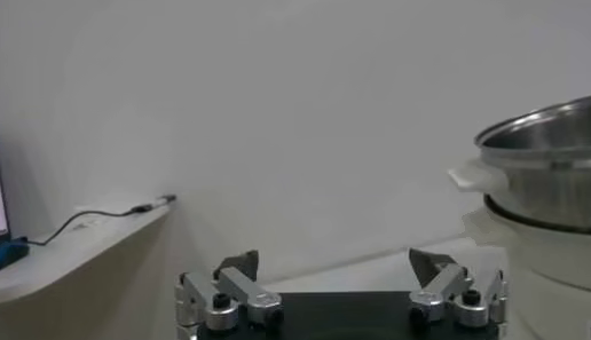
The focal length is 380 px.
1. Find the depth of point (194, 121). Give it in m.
Point (194, 121) sits about 0.732m away.
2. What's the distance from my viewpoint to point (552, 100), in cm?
Roughly 63.6cm.
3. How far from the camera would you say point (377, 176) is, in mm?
Maybe 697mm.
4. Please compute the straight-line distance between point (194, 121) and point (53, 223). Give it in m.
Best guess: 0.385m.
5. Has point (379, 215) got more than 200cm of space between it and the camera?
No.
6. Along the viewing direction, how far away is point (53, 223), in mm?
The camera is 814mm from point (53, 223).
